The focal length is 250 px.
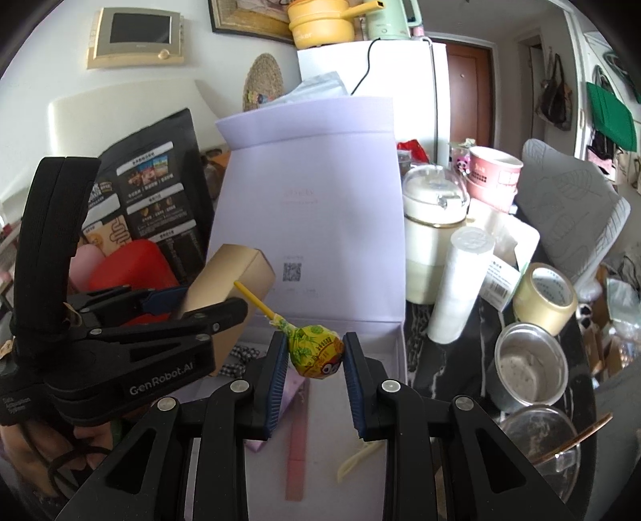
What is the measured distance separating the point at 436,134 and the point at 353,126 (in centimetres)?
60.2

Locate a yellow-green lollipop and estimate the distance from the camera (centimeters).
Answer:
(317, 350), 10.6 centimeters

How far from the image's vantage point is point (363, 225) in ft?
0.78

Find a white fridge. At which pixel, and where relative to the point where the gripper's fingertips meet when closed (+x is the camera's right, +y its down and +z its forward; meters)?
(385, 76), offset (0.219, -0.656, 0.438)

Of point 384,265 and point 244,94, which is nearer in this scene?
point 384,265

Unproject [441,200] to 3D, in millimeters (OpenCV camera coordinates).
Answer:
(120, -70, 206)

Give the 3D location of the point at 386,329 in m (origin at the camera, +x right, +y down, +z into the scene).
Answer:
(0.068, 0.052, 0.224)

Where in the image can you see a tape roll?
(545,296)

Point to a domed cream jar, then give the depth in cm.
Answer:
(435, 232), 22.5 cm

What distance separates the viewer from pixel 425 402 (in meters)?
0.07

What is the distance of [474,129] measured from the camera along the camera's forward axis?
245.2cm

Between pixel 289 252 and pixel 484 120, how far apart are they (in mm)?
3750

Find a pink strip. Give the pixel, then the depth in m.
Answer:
[298,449], 0.177 m

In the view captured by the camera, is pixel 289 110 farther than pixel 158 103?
No

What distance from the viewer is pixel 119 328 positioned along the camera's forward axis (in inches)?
3.66

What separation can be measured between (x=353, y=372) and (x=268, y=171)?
0.26 meters

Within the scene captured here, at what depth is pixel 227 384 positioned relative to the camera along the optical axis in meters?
0.08

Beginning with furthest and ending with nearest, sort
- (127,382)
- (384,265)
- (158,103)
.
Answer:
(158,103)
(384,265)
(127,382)

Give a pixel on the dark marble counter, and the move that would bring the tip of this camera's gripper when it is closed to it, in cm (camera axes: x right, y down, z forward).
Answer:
(476, 364), offset (18.1, 6.5, 9.2)

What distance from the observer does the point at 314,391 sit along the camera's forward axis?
0.754 feet

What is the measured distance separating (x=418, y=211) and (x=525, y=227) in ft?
0.50

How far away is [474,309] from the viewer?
0.28 m

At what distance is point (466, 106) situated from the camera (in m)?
2.30
